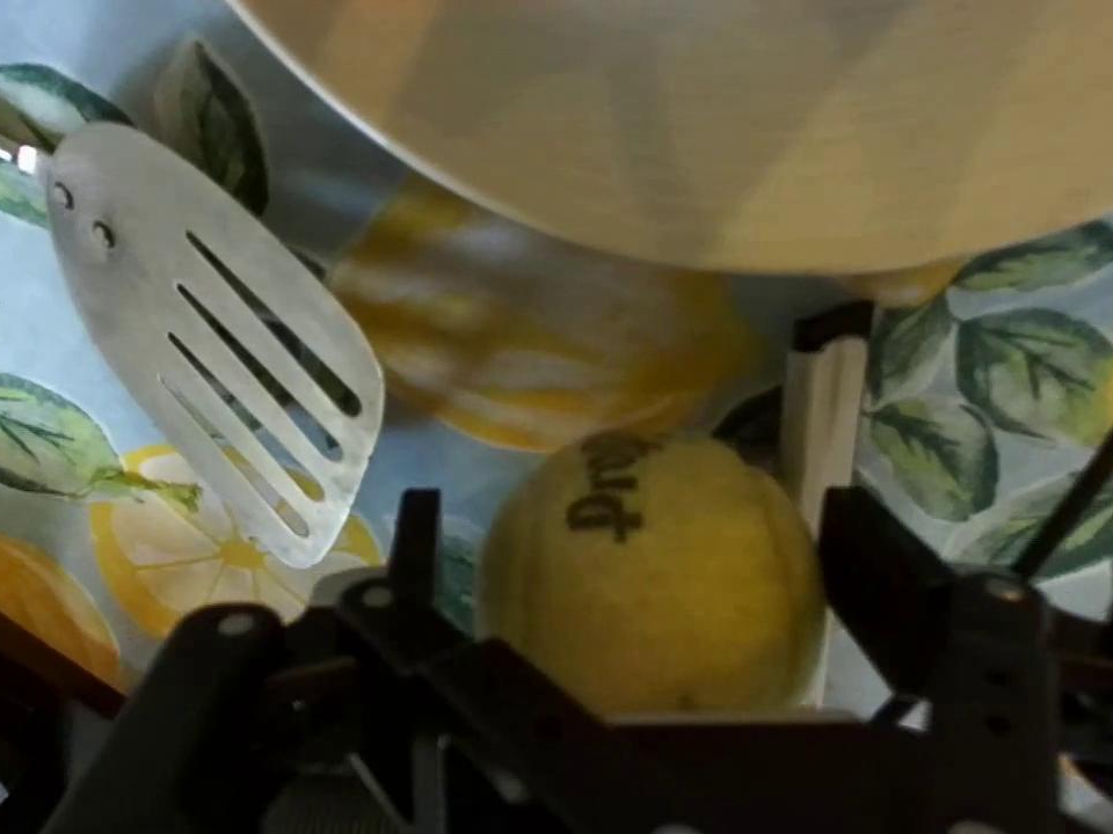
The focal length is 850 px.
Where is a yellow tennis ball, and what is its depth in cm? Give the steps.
Pixel: (659, 592)
Edges: (478, 572), (819, 572)
Size in the image = 819 − 478 = 341 px
True size ≈ 6.1 cm
Depth = focal length × true size / size in the image = 850 × 6.1 / 341 = 15.2 cm
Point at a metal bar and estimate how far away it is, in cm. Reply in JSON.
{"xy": [826, 423], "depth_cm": 17.3}
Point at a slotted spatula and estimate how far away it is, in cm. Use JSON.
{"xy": [117, 291], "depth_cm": 18.0}
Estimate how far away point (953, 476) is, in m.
0.188
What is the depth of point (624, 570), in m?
0.142
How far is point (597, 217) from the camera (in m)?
0.144
